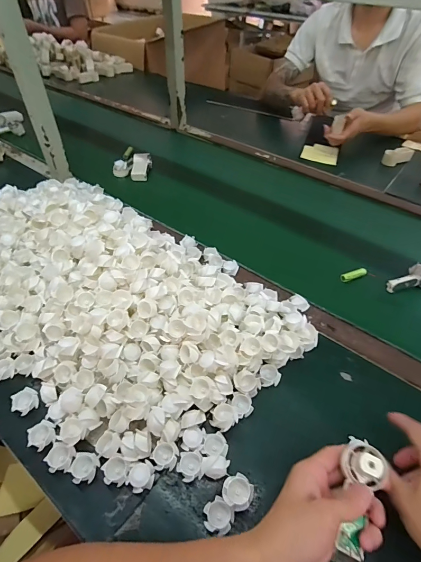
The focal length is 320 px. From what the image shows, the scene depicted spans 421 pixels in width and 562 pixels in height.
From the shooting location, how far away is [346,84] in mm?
1160

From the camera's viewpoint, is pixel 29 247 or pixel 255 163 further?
pixel 255 163

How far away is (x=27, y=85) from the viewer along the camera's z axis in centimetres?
67.4

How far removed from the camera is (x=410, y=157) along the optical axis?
2.970ft

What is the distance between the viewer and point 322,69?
3.837 feet

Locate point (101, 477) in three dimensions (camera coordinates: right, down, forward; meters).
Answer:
(-0.127, 0.228, 0.376)

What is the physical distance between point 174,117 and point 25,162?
47.5cm

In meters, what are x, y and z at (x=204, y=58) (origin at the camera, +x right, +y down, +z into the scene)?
(-0.030, -1.211, 1.759)

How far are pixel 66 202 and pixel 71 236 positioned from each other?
106 millimetres

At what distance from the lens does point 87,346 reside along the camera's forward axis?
1.446 feet

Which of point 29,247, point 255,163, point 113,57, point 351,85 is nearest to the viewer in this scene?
point 29,247

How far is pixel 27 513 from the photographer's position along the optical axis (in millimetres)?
768

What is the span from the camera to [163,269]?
1.669 feet

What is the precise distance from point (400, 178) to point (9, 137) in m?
1.207

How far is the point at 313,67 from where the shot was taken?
1.176m

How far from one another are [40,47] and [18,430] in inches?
69.34

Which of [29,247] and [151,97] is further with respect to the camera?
[151,97]

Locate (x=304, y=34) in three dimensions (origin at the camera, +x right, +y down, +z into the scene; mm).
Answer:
(331, -863, 1132)

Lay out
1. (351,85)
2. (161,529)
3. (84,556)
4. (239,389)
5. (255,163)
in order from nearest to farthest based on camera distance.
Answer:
(84,556) → (161,529) → (239,389) → (255,163) → (351,85)

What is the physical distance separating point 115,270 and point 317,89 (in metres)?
0.846

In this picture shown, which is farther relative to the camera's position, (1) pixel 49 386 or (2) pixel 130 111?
(2) pixel 130 111

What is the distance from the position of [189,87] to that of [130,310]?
1113mm

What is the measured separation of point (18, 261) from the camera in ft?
1.869
